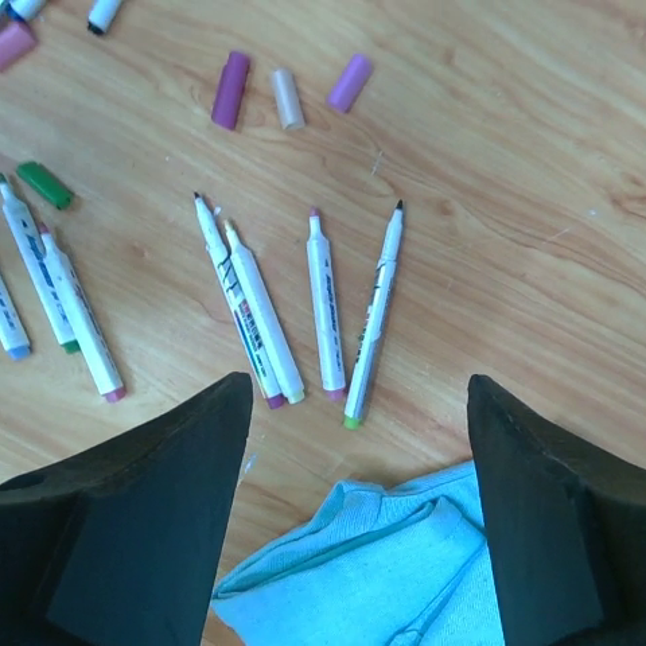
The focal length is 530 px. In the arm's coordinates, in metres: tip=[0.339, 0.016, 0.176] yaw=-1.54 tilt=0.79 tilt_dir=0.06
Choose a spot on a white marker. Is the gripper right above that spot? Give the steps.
White marker: at (245, 268)
Where the gripper would land: (378, 334)
Offset right in the image ~ -0.075 m
Offset up in the image ~ 0.037 m
Image right, in the arm's axes = (cos(yaw), sin(yaw)) = (cos(-1.54), sin(-1.54)) = (0.031, -1.000)
Image up, in the arm's axes = (-sin(yaw), cos(yaw)) = (1.000, 0.031)
Move = offset right * image right + offset up * image up = -0.075 * (0.031, -1.000) + 0.037 * (1.000, 0.031) = (0.035, 0.076) m
Target = tip + move = (0.339, 0.016) + (0.035, 0.076) = (0.374, 0.092) m
Length of the move = sqrt(0.035**2 + 0.076**2) = 0.084 m
Lined up (within 0.02 m)? 0.084 >= 0.02, so no
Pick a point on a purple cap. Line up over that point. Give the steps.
Purple cap: at (360, 67)
Where the gripper would land: (378, 334)
Offset right in the image ~ -0.009 m
Offset up in the image ~ 0.147 m
Image right, in the arm's axes = (cos(yaw), sin(yaw)) = (cos(-1.54), sin(-1.54)) = (0.031, -1.000)
Image up, in the arm's axes = (-sin(yaw), cos(yaw)) = (1.000, 0.031)
Move = offset right * image right + offset up * image up = -0.009 * (0.031, -1.000) + 0.147 * (1.000, 0.031) = (0.147, 0.014) m
Target = tip + move = (0.339, 0.016) + (0.147, 0.014) = (0.486, 0.030) m
Length of the move = sqrt(0.147**2 + 0.014**2) = 0.148 m
Lined up before moving (within 0.02 m)? 0.148 >= 0.02, so no
